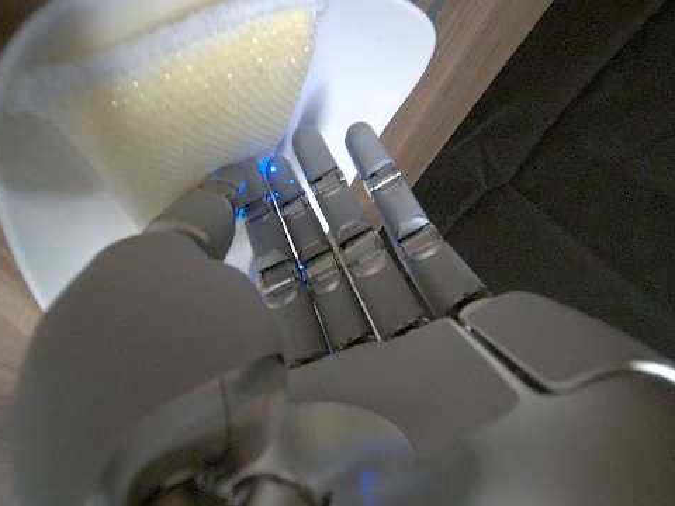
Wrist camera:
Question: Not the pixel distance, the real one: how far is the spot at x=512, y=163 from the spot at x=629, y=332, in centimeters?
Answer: 26.4 centimeters.

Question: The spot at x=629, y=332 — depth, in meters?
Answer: 0.463 meters.

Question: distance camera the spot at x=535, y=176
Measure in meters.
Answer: 0.454 meters.

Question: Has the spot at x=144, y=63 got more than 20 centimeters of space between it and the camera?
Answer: No.

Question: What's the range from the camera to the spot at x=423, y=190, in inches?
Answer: 22.8 inches.

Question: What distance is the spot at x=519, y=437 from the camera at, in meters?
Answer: 0.054 meters.

